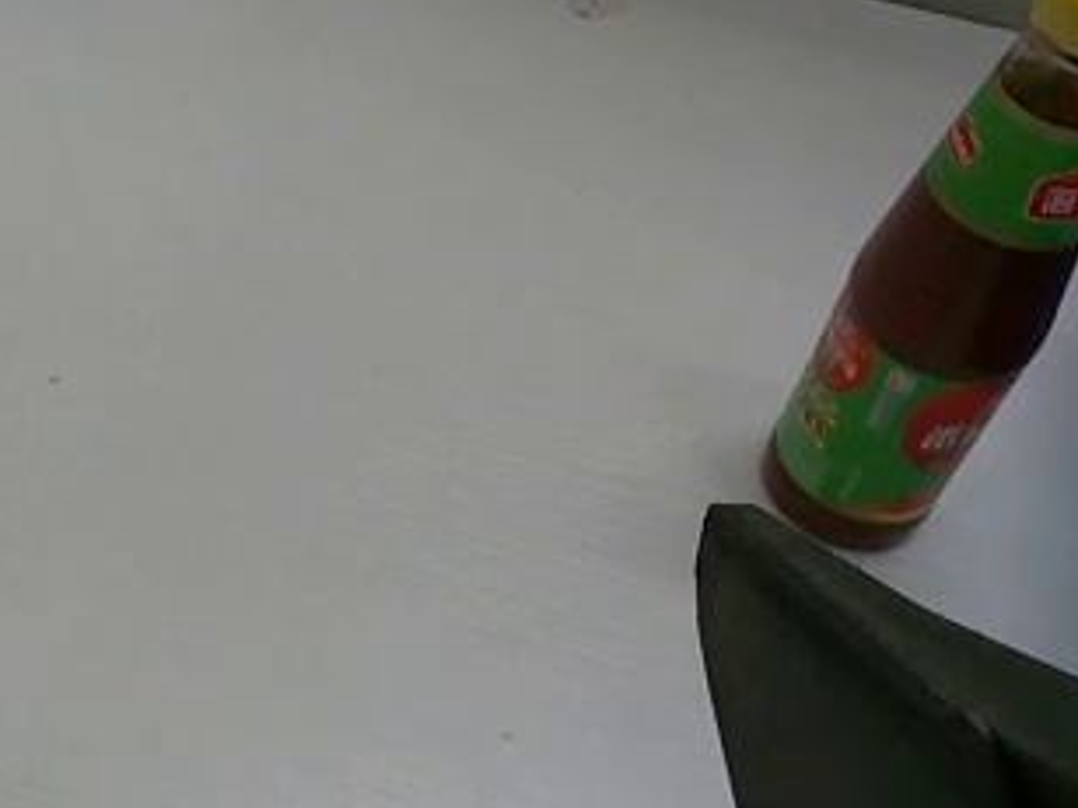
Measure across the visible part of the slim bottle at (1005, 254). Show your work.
Actual size: about 4.5 cm
Endpoints: (906, 189), (1061, 291)
Apparent size = sqrt((1061 - 906)^2 + (291 - 189)^2) = 186 px
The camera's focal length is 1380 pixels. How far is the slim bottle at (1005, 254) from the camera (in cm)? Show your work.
Distance from the camera = focal length * actual size / apparent size = 1380 * 4.5 / 186 = 33.4 cm
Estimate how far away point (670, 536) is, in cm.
42.2
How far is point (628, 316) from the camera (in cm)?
48.1
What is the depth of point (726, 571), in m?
0.138
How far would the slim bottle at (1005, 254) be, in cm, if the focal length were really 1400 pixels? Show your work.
Distance from the camera = focal length * actual size / apparent size = 1400 * 4.5 / 186 = 33.9 cm
